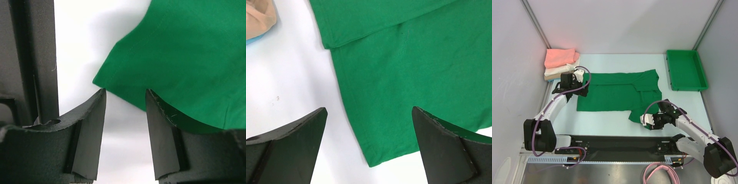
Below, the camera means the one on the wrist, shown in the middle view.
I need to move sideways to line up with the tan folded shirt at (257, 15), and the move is 15.5 cm left.
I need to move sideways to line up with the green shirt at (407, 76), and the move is 6.7 cm right.
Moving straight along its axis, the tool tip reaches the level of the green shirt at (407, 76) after 9.3 cm.
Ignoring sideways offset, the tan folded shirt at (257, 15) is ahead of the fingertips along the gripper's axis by 13.8 cm.
